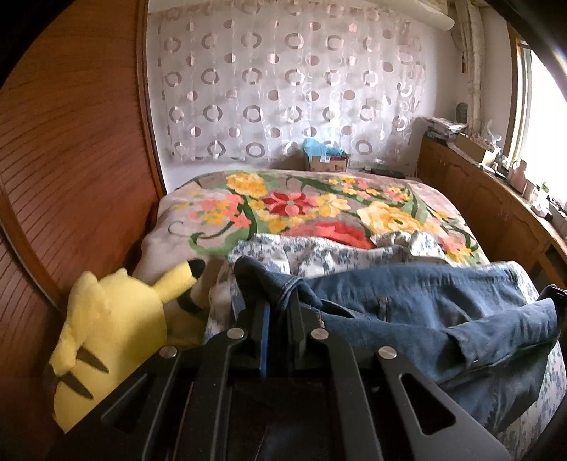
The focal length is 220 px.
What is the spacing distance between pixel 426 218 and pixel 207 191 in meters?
0.99

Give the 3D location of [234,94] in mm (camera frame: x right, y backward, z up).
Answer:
(-322, -1349, 1073)

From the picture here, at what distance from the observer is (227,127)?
1507 mm

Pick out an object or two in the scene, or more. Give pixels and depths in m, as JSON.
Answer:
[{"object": "blue jeans", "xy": [425, 301], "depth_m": 0.220}]

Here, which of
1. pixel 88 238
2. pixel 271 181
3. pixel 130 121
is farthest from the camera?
pixel 271 181

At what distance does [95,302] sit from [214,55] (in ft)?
5.54

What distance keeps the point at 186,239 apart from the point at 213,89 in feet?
4.34

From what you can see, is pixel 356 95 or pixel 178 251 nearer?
pixel 178 251

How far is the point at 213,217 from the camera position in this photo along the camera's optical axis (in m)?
0.73

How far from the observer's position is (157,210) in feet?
2.56

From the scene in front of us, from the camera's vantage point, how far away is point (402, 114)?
1.43 m

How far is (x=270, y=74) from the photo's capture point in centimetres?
127.1

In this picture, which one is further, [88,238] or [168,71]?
[168,71]

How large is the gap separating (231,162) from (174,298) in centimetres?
146.5

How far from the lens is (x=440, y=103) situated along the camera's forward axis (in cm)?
131.1

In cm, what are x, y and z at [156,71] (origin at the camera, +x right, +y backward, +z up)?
(-93.3, -112.1, 129.2)

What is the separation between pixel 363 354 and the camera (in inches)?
2.85

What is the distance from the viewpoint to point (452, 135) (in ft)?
4.01
